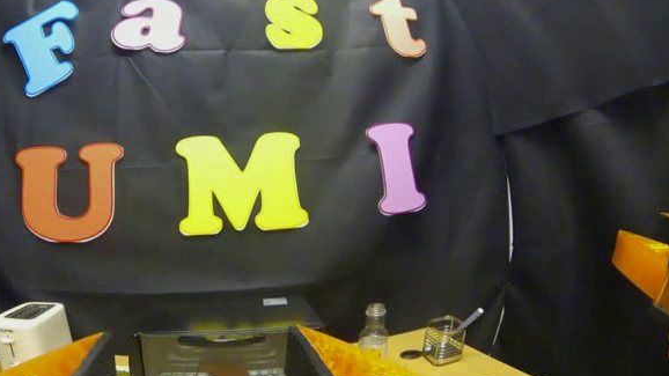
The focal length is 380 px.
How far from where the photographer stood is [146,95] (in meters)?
0.872

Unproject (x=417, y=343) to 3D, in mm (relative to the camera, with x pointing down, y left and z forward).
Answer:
(424, -236, 841)

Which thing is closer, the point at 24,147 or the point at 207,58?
the point at 24,147

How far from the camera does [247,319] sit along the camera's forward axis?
0.586 metres

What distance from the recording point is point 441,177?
108.4 cm

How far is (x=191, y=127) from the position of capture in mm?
911

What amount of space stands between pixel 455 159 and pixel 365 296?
521 mm

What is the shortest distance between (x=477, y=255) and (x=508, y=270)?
0.462ft

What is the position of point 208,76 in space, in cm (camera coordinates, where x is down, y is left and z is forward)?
(-35.5, 33.4, 94.3)

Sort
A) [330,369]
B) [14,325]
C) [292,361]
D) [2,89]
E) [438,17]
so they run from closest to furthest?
[330,369] → [292,361] → [14,325] → [2,89] → [438,17]

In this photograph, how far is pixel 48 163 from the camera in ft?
2.375

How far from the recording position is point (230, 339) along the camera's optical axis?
51.0 cm

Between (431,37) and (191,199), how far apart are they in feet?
3.175

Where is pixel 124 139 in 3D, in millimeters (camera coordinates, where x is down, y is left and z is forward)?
(-145, 535, 833)

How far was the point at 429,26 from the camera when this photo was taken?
45.52 inches

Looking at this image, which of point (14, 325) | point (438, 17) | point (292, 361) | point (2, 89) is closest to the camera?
point (292, 361)

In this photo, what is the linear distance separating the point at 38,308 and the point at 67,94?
2.155 ft

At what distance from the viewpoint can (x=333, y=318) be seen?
0.934 meters

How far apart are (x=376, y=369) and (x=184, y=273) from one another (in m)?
0.833

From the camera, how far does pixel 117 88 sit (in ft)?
2.754

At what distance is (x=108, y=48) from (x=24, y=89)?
0.285 m

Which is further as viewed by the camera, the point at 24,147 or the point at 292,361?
the point at 24,147

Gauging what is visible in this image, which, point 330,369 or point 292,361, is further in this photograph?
point 292,361
